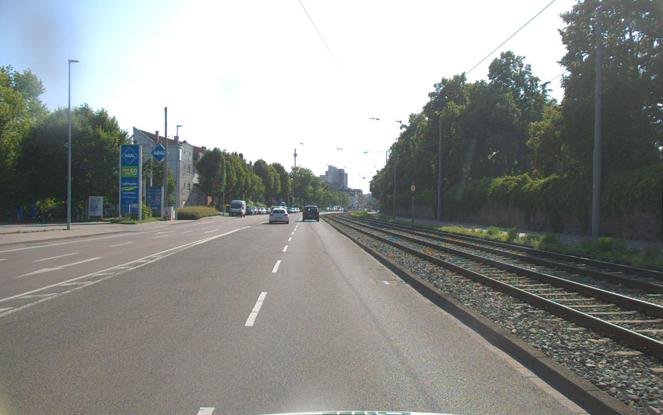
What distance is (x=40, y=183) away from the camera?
53702 millimetres

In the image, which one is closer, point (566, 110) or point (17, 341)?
point (17, 341)

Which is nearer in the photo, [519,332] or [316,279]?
[519,332]

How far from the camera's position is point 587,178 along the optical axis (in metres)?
29.0

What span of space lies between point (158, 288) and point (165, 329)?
145 inches

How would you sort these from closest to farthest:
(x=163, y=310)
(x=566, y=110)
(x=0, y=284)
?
1. (x=163, y=310)
2. (x=0, y=284)
3. (x=566, y=110)

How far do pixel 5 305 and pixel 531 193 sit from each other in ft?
105

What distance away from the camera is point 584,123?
28.8 meters

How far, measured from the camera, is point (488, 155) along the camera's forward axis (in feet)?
212

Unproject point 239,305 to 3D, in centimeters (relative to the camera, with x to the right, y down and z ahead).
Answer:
(-151, 150, 864)

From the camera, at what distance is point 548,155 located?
32203mm

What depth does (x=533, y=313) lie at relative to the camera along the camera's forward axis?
8235 millimetres

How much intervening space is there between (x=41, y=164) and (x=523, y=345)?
59306mm

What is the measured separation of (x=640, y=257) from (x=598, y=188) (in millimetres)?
12145

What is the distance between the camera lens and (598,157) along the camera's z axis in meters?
27.0

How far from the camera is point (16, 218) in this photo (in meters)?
51.1

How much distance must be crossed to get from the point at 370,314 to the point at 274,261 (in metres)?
7.95

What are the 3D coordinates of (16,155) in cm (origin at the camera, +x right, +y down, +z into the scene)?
(-3738, -540, 6497)

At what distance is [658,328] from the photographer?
24.9 feet

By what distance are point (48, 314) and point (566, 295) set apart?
8.71 metres

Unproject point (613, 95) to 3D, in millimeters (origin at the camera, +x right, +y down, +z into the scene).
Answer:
(14428, -5378, 29081)

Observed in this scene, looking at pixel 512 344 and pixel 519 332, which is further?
pixel 519 332

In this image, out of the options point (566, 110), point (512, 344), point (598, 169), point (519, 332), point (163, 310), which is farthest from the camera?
point (566, 110)
